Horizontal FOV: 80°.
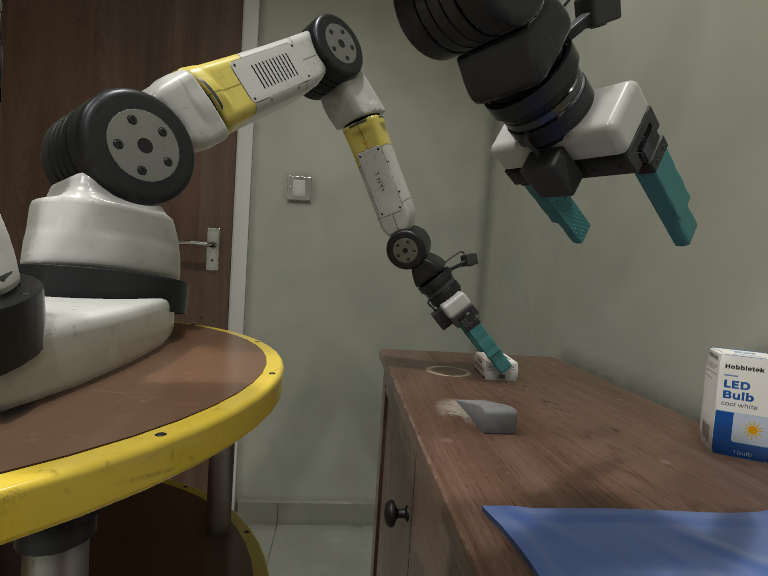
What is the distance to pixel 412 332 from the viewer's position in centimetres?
172.0

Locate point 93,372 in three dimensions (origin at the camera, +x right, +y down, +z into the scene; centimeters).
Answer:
(-20.5, 6.0, 32.4)

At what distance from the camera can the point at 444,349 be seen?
1735 millimetres

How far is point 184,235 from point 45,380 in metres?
1.458

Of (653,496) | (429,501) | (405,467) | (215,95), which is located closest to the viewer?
(653,496)

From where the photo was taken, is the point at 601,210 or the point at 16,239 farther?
the point at 16,239

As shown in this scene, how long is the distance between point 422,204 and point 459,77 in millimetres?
482

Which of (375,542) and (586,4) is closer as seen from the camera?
(586,4)

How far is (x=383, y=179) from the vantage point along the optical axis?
2.605 ft

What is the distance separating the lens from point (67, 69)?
1.558m

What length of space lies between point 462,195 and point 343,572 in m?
1.346

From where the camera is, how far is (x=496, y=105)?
34.3cm

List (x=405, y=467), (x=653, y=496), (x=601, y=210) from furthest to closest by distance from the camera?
1. (x=601, y=210)
2. (x=405, y=467)
3. (x=653, y=496)

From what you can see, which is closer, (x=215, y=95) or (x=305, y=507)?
(x=215, y=95)

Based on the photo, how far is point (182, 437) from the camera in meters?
0.249

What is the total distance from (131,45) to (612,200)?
5.305ft

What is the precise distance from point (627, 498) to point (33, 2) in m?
2.127

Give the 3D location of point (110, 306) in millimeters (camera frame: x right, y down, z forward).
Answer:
(-224, 15, 375)

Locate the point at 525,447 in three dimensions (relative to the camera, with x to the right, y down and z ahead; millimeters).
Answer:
(159, 179, 514)

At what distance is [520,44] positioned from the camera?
29.1cm

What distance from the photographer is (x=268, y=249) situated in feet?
5.424

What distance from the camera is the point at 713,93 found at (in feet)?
2.228

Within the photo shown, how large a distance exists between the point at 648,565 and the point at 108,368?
0.407 m
